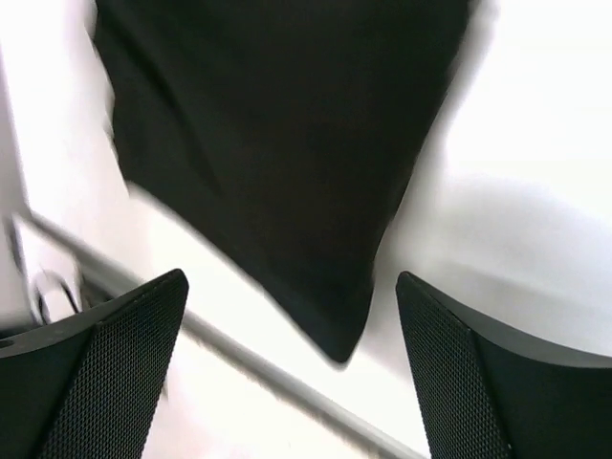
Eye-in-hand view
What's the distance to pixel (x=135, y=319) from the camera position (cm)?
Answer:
10.5 centimeters.
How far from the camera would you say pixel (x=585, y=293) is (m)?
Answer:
0.203 meters.
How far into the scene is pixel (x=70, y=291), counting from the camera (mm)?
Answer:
593 millimeters.
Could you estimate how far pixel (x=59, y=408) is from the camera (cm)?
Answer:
7.3 centimeters.
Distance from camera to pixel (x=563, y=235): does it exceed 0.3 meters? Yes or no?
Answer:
No.
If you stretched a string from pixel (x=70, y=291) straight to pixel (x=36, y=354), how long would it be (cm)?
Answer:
62.3 centimeters.
